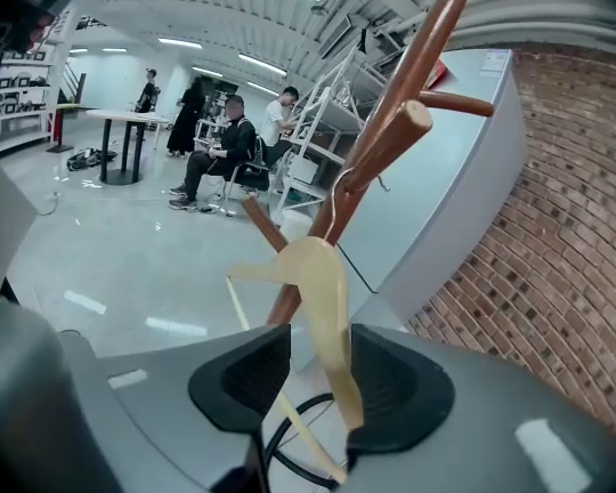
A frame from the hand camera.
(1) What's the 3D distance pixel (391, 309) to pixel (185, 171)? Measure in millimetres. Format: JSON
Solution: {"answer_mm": 3109}
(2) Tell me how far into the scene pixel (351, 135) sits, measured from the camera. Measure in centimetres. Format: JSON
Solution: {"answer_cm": 198.5}
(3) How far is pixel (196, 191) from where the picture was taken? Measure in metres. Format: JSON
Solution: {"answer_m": 1.552}
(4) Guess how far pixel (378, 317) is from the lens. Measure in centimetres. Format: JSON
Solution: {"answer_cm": 62.5}
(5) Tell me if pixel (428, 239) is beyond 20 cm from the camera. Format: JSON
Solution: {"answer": true}
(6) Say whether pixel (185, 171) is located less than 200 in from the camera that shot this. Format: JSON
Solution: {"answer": true}
